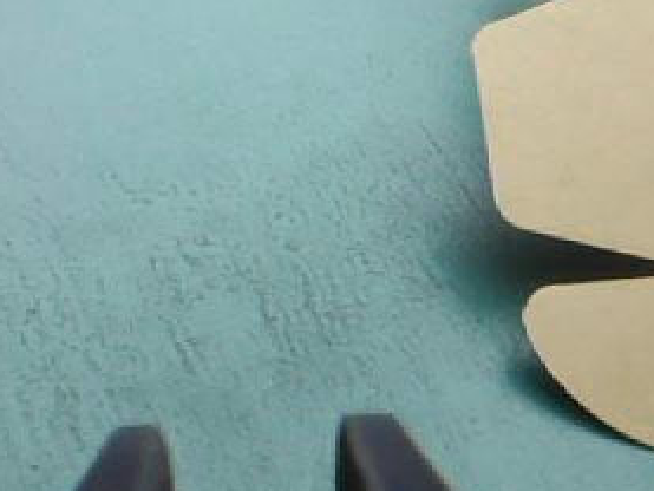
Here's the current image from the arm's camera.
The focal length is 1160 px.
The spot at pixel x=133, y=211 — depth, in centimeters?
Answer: 66.4
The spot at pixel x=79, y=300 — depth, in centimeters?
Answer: 61.5
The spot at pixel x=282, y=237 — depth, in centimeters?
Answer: 66.3
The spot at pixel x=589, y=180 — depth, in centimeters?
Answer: 56.9
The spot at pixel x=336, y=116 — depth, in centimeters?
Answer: 73.8
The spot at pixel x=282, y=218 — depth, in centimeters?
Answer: 67.3
